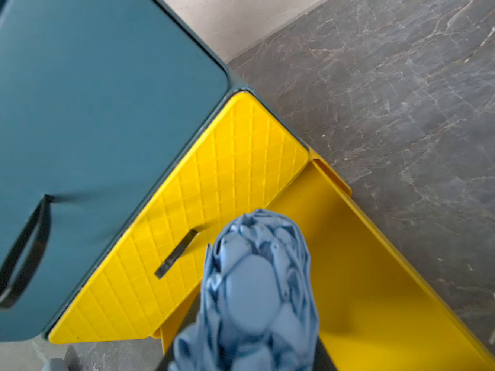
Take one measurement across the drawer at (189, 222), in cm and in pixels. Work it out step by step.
True size: about 18.3 cm
Edges: (88, 341), (277, 120)
Size in pixels = sqrt((277 - 88)^2 + (341 - 120)^2) = 291 px
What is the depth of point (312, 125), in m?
0.27
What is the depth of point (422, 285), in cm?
12.2
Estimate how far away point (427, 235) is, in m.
0.17
